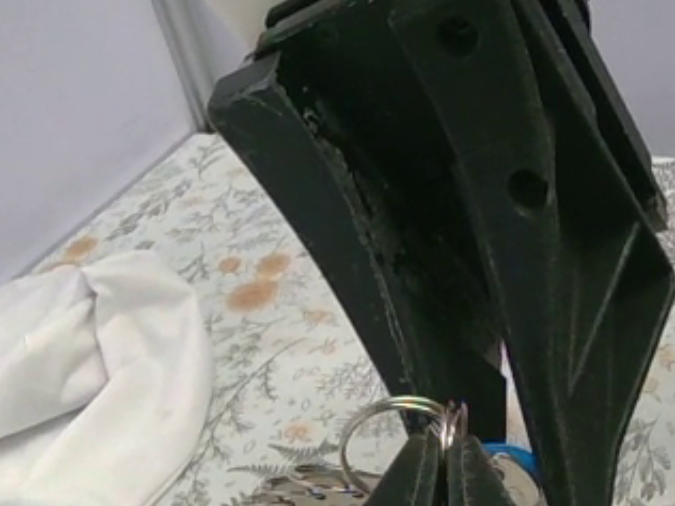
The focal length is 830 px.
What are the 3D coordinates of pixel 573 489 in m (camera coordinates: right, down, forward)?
(0.048, 0.049, 0.163)

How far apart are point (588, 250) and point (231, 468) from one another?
359mm

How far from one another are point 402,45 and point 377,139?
3.4 centimetres

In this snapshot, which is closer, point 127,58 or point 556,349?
point 556,349

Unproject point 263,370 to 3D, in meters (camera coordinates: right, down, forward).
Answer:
(-0.049, 0.081, 0.575)

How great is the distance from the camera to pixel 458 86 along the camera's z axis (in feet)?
0.525

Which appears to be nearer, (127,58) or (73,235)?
(73,235)

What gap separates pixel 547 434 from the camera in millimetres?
165

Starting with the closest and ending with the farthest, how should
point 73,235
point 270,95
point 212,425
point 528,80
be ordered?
point 528,80, point 270,95, point 212,425, point 73,235

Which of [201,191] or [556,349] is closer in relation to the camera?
[556,349]

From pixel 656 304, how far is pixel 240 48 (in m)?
0.802

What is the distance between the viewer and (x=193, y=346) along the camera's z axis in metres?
0.568

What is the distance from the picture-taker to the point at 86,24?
856mm

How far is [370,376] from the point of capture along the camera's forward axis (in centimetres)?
54.1

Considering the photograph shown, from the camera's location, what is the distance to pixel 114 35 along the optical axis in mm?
885

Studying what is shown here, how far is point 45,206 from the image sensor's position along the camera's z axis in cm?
82.6

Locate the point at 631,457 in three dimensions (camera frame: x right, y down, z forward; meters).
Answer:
(0.161, 0.112, 0.431)

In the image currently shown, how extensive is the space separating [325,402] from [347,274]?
0.355m

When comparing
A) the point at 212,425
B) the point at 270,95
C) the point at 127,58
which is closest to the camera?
the point at 270,95

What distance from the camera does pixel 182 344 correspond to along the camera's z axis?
57.3 cm

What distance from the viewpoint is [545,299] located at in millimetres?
164

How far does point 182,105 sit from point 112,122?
0.105 m

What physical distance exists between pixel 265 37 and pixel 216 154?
2.333ft
